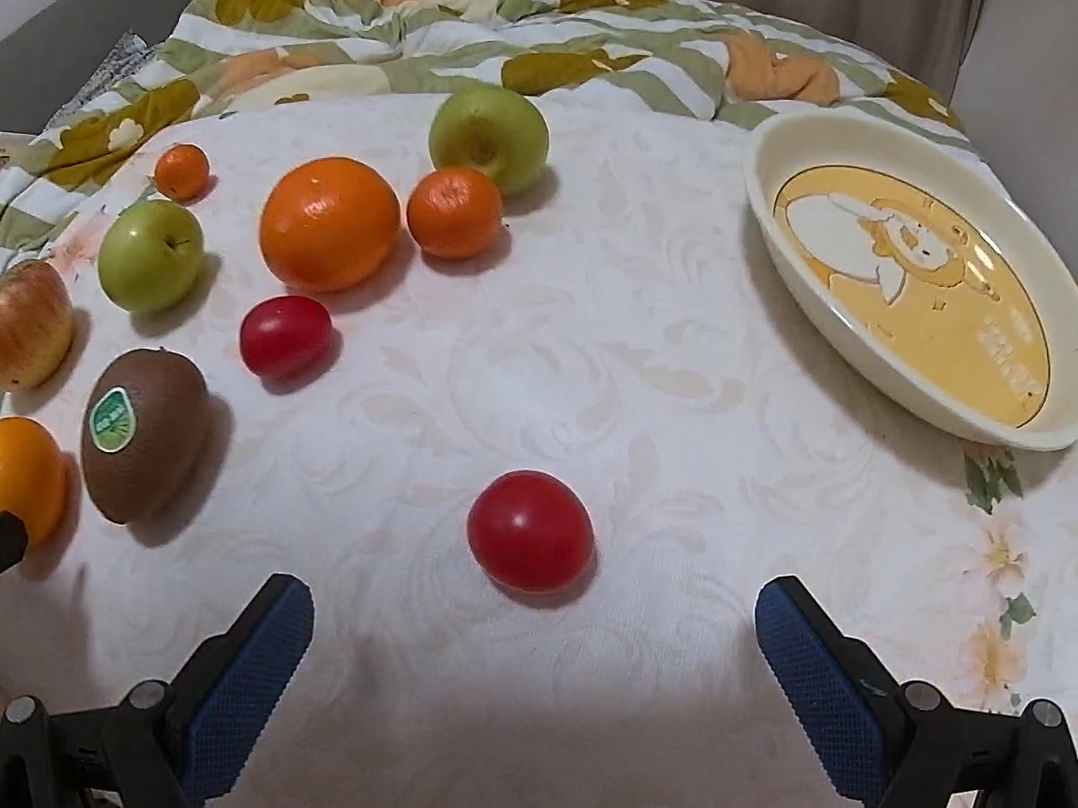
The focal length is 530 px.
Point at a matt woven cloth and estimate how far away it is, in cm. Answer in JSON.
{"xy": [702, 380], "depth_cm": 17.0}
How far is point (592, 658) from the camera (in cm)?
13.2
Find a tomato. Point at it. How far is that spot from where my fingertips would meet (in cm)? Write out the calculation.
Where the fingertips would meet: at (535, 579), depth ≈ 12.9 cm
Tomato: at (528, 530), depth ≈ 12.7 cm
Ahead = object depth - fingertip depth = 12.7 - 12.9 = -0.2 cm
Right of the fingertips ≈ -0.2 cm
Down from the fingertips ≈ -1.3 cm
Distance = √(ahead² + right² + down²) = √((-0.2)² + (-0.2)² + (-1.3)²) = 1.3 cm
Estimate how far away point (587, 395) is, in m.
0.17
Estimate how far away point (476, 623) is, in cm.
13.8
